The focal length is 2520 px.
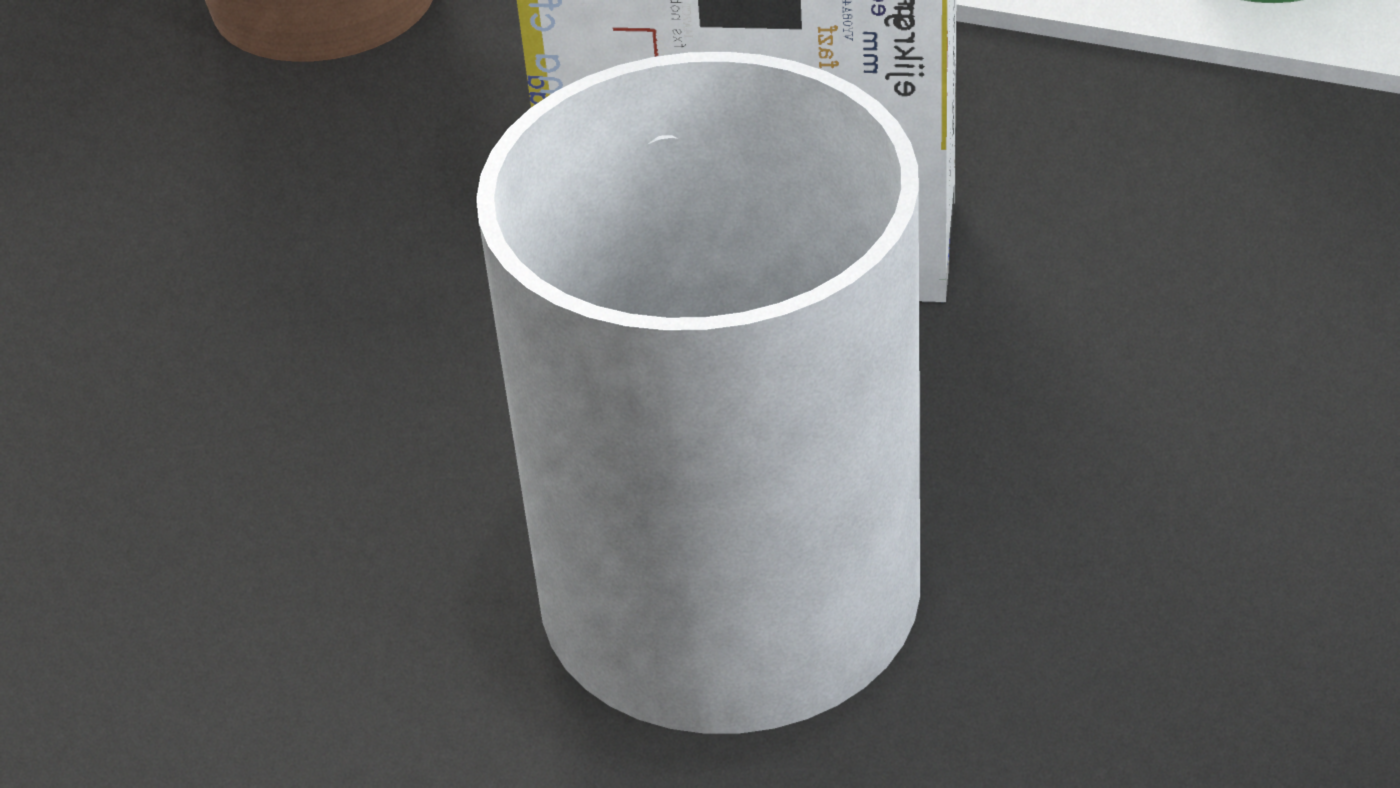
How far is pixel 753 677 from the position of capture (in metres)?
0.478

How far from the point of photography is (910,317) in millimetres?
450

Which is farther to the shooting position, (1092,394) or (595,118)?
(1092,394)

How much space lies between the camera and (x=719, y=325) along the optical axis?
417 mm

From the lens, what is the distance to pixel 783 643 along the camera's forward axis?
474mm

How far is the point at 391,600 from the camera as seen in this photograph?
1.707 ft

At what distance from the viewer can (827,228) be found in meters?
0.488

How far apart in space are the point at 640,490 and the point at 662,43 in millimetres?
128

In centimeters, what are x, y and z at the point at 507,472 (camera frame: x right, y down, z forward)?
(-4.2, 1.7, 54.5)

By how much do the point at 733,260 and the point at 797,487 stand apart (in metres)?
0.073

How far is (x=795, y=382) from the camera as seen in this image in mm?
430

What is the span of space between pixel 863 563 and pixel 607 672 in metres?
0.056

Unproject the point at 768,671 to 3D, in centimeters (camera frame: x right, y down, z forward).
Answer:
(1.3, 5.3, 47.8)

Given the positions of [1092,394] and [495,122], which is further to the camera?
[495,122]

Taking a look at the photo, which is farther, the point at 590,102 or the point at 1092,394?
the point at 1092,394

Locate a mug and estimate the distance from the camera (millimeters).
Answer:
[721,434], 434 millimeters

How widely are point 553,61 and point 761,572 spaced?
14.0 cm

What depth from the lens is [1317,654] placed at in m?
0.494
